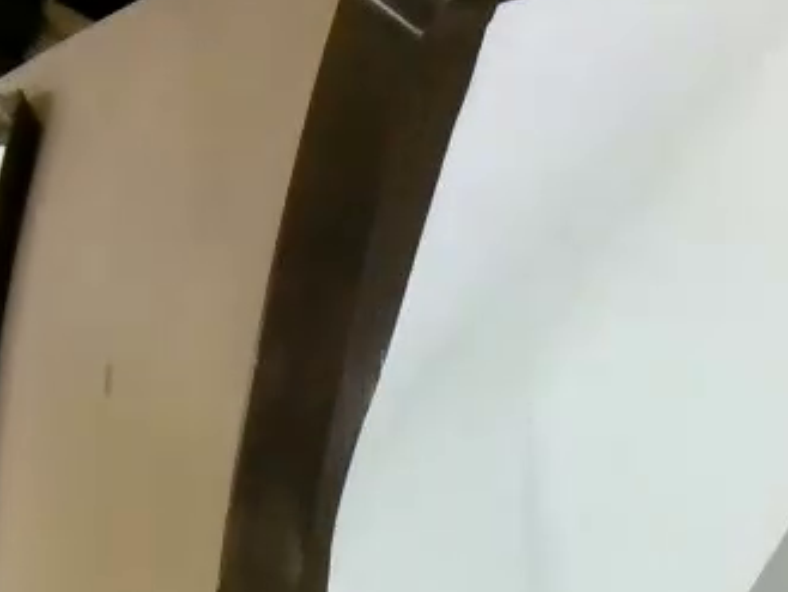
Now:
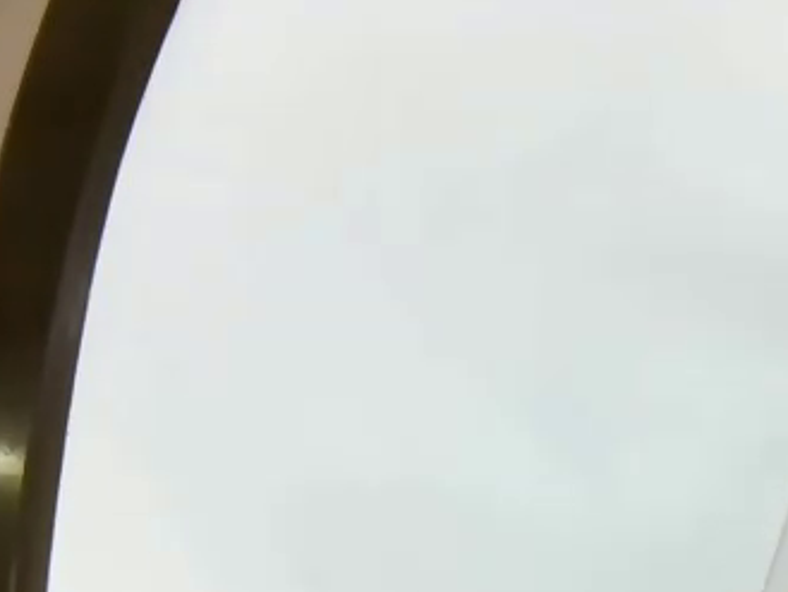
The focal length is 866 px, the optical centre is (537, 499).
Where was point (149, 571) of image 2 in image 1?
out of view
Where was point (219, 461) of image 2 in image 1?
[481, 572]
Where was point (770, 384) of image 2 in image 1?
out of view
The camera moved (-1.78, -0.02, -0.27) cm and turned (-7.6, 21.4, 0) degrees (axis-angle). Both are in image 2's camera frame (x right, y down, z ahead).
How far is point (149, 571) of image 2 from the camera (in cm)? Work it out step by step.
In image 1: out of view, so can't triangulate
Depth ≈ 23.9 cm
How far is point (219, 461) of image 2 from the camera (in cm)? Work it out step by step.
In image 1: (481, 572)
Lens distortion: too large to triangulate
Depth ≈ 22.7 cm
